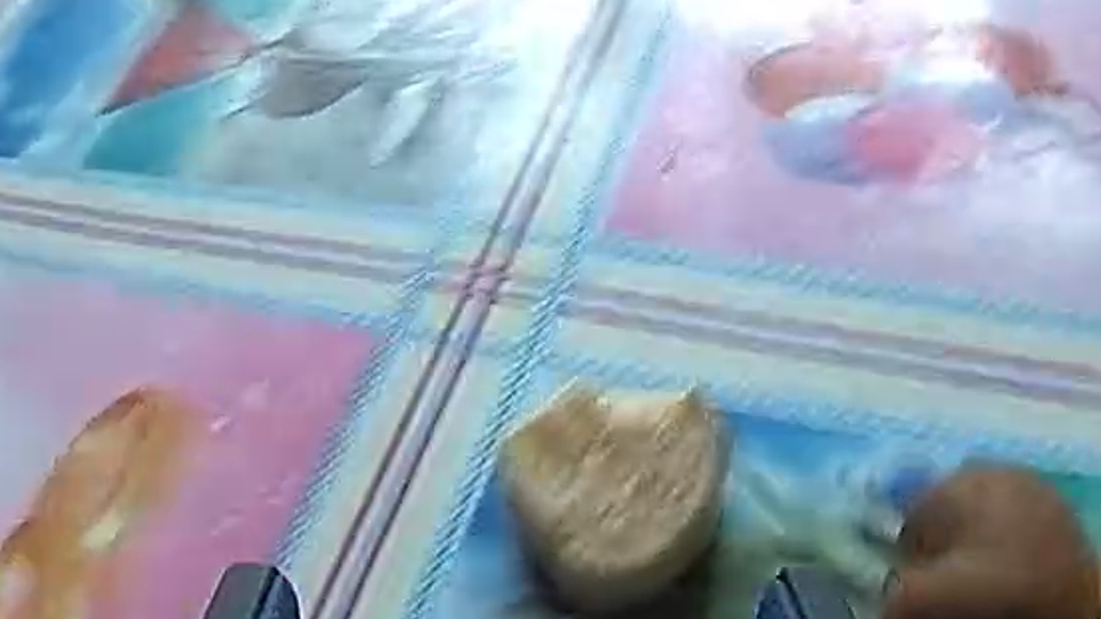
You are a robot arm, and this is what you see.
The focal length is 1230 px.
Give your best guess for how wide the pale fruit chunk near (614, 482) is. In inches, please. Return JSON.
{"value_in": 0.9}

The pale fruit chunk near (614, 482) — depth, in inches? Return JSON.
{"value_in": 5.3}

